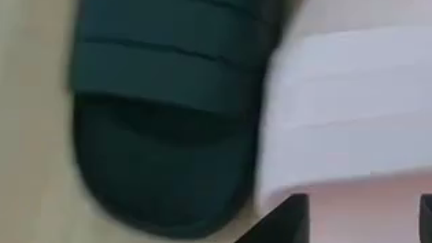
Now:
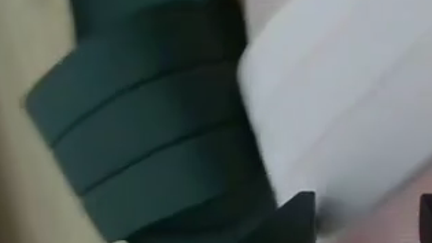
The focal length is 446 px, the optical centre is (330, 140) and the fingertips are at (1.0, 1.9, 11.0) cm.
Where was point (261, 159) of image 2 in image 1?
[260, 113]
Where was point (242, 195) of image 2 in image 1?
[224, 124]
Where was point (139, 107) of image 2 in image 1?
[188, 14]
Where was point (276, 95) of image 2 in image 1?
[299, 86]
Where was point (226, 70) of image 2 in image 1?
[257, 33]
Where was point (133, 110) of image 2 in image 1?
[182, 13]
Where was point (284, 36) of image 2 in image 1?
[323, 56]
